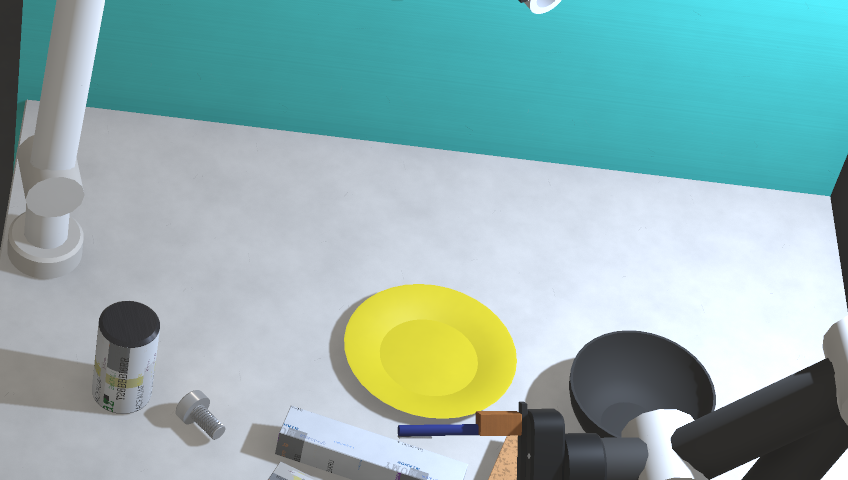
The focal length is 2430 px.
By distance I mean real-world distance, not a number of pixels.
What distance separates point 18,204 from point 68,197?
0.582ft

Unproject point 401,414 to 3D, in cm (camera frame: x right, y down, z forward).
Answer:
(-2.5, 19.7, 274.9)

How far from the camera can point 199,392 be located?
8.785ft

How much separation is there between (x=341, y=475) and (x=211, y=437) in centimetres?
14.8

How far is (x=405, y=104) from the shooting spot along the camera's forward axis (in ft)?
9.822

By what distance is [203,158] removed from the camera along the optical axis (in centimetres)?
297.2

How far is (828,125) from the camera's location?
3016 millimetres

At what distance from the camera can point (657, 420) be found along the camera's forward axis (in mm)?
2433

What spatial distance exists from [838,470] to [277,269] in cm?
69.2

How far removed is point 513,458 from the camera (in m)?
2.692

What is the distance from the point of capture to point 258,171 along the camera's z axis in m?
2.972

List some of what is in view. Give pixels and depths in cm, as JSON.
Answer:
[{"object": "bowl", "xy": [635, 381], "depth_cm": 281.9}, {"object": "bolt", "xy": [199, 413], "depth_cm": 266.8}]

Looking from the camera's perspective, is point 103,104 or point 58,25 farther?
point 103,104

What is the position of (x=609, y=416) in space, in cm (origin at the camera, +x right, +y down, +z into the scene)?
(21.3, 20.2, 279.2)

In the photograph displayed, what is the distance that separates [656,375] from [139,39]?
0.735m

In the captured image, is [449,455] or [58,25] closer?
[58,25]

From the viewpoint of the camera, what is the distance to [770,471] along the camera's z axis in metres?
2.429

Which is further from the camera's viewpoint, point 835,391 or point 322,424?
point 322,424
